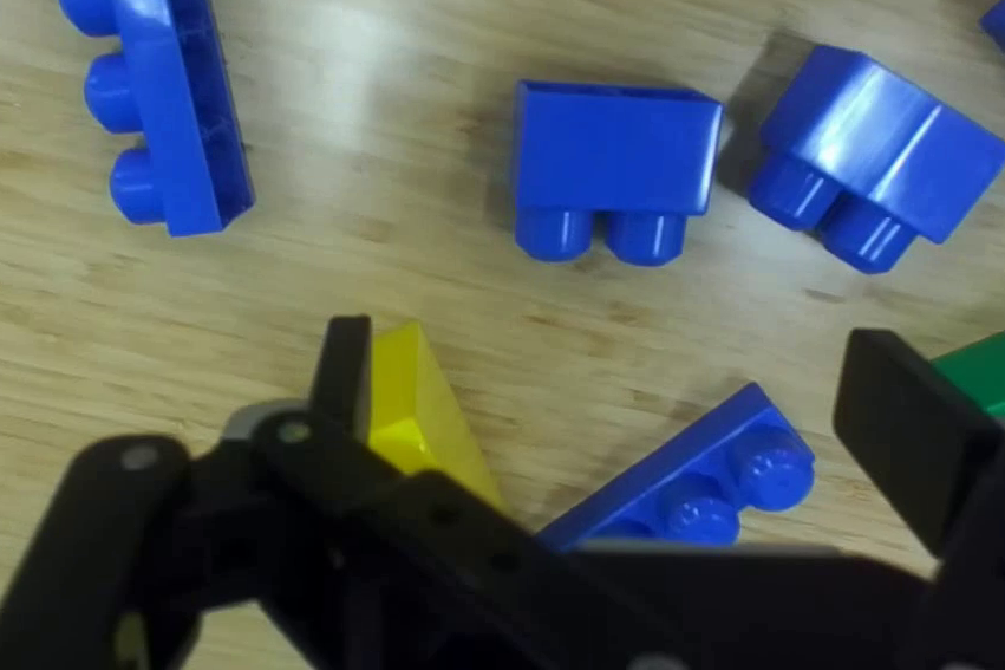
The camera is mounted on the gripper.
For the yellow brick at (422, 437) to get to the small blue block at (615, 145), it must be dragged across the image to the right.
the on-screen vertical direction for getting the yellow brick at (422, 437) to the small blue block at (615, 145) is up
